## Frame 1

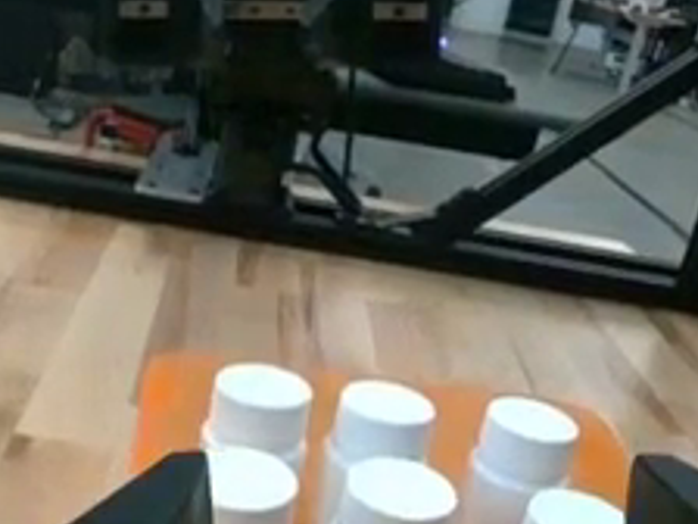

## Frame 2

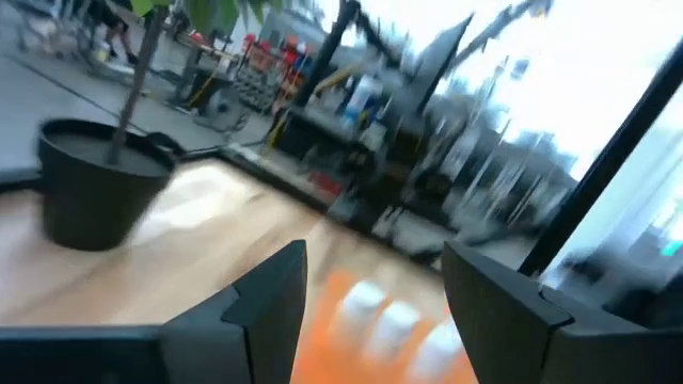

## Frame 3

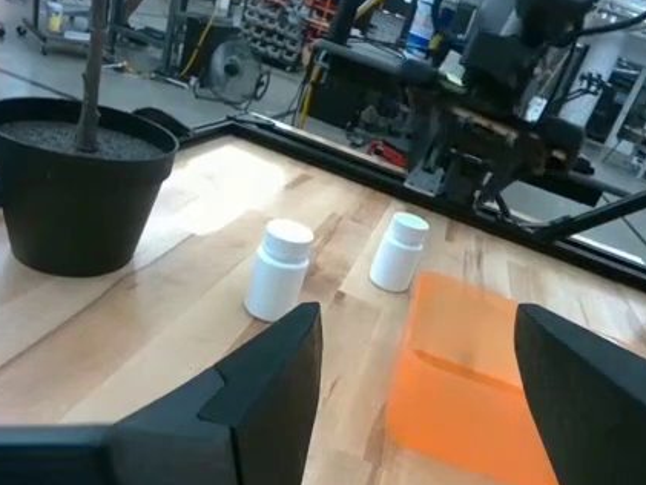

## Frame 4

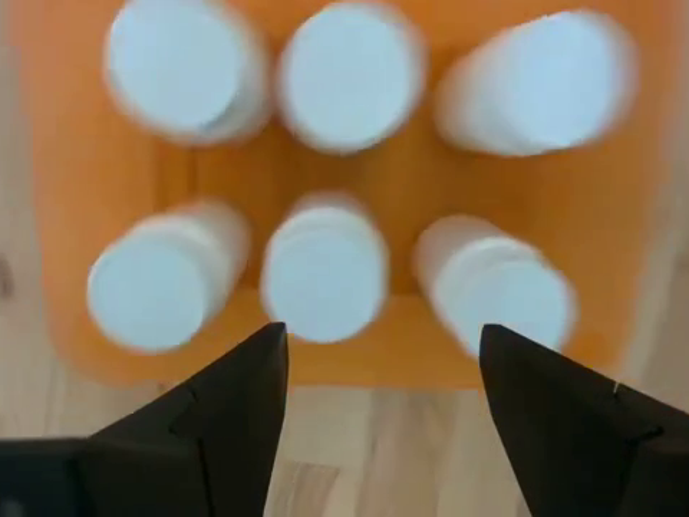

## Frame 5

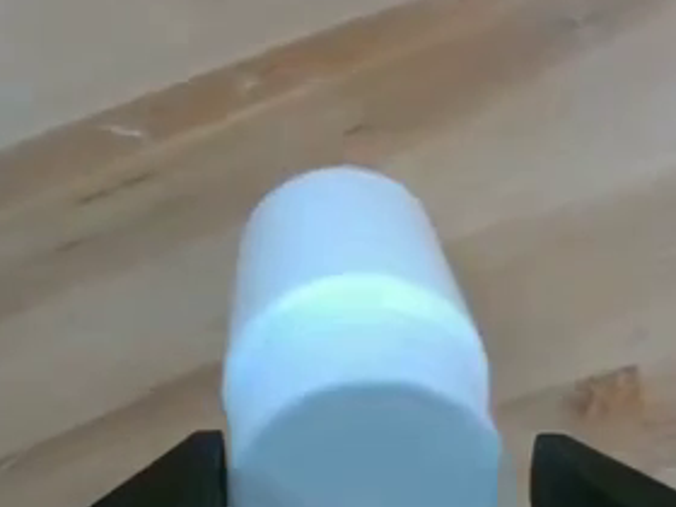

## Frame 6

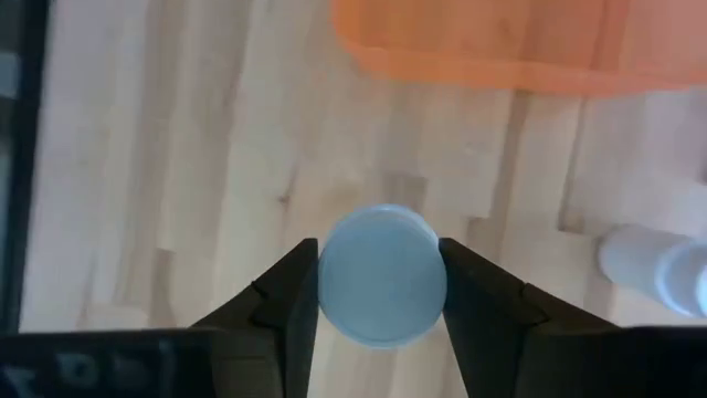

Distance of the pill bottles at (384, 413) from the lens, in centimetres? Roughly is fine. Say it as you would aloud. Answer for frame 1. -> Thirty-eight centimetres
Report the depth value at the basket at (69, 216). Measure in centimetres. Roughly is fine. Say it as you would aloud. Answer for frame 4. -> Twenty-two centimetres
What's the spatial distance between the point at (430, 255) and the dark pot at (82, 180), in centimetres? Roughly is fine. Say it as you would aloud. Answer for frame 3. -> Forty centimetres
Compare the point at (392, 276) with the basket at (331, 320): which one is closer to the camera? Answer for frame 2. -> The basket at (331, 320)
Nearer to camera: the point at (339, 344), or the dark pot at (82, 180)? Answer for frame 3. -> The dark pot at (82, 180)
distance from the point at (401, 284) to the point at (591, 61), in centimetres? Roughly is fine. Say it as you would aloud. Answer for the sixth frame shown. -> Twenty-two centimetres
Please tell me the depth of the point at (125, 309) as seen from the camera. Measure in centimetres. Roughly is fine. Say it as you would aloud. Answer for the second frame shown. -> Thirty centimetres
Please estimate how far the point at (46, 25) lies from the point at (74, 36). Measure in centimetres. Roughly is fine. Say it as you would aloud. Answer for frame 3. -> Twenty-three centimetres
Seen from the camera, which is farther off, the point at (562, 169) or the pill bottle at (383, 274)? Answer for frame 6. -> The point at (562, 169)
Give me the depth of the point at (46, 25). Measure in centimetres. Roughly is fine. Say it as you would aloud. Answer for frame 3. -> Three hundred ninety centimetres
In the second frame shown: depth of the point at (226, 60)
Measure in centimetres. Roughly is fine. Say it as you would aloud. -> Three hundred eighty-four centimetres
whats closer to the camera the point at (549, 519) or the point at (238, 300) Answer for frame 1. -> The point at (549, 519)
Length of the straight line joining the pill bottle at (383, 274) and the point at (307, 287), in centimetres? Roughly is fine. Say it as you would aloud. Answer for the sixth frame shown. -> Two centimetres
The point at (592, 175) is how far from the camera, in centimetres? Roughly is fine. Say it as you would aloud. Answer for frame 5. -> Seventeen centimetres
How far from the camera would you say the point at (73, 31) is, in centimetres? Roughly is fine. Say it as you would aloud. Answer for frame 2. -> Three hundred forty-eight centimetres
